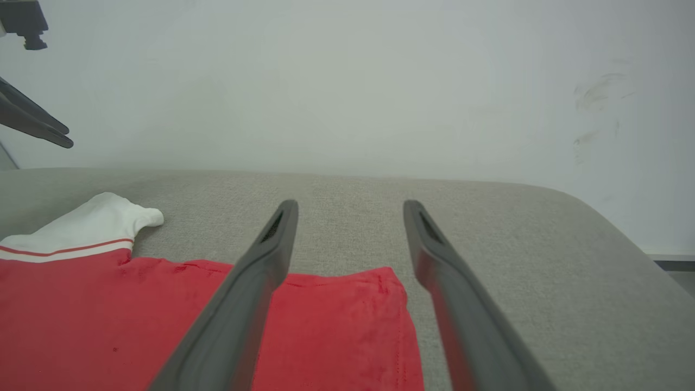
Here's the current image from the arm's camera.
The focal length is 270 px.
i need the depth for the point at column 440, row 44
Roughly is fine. 44 cm
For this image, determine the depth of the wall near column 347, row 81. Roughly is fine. 49 cm
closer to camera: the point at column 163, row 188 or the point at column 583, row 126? The point at column 163, row 188
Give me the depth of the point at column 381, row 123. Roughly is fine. 52 cm
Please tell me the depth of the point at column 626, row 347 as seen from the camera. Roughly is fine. 19 cm
